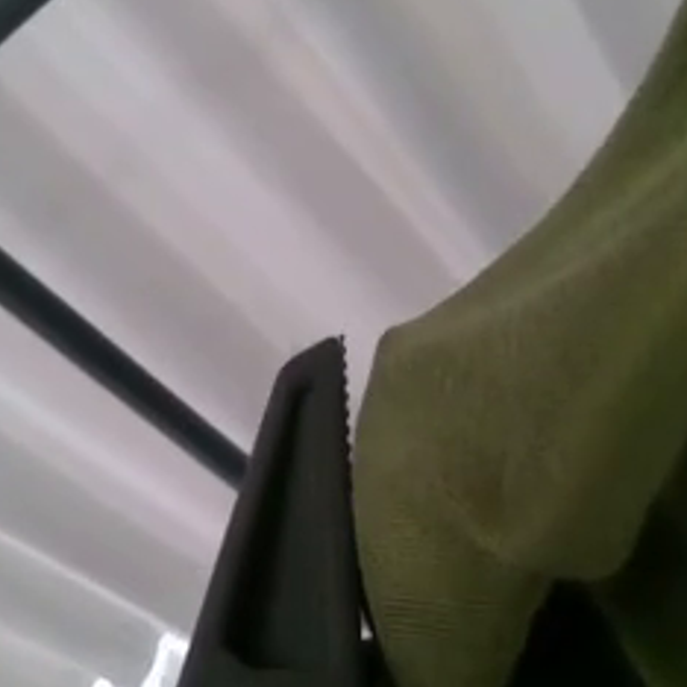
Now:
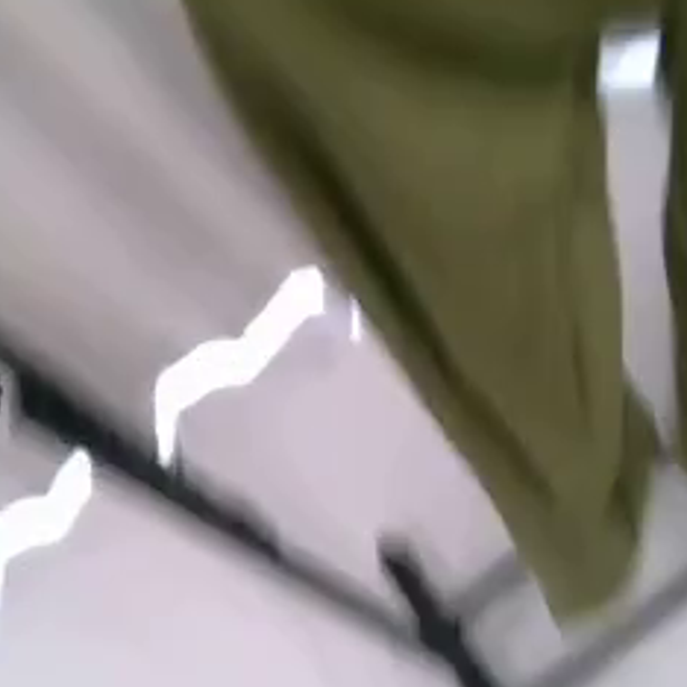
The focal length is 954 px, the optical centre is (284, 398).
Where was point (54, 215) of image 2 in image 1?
[338, 309]
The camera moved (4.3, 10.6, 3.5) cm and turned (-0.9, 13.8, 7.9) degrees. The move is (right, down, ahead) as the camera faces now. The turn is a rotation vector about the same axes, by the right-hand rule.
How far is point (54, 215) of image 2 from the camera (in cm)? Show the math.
Match in image 1: (338, 309)
Lens distortion: small
Corrected for the turn = (338, 309) rotated by (0.9, -13.8, -7.9) degrees = (93, 302)
Shift in y = 302 - 215 = 87 px
Pixels from centre = 302 - 398 = -96 px
Depth = (focal length * move down - pixels from centre * move ahead) / shift = (954 * 10.6 - (-96) * 3.5) / 87 = (10112.4 - (-336)) / 87 = 10448.4 / 87 = 120.1 cm
